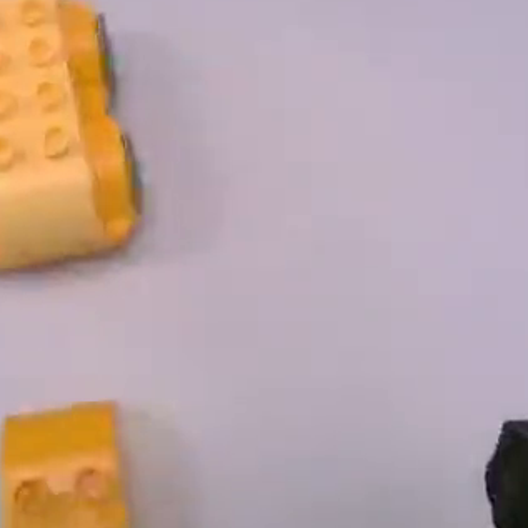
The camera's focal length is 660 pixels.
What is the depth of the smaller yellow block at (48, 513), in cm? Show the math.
Real span ≈ 3.1 cm
Edge pixels: (1, 517), (128, 507)
Apparent span = √((128 − 1)² + (517 − 507)²) = 127 px
Depth = focal length × real span / apparent span = 660 × 3.1 / 127 = 16.1 cm
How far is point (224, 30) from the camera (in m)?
0.264
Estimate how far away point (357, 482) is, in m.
0.202
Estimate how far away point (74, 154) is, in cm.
19.5
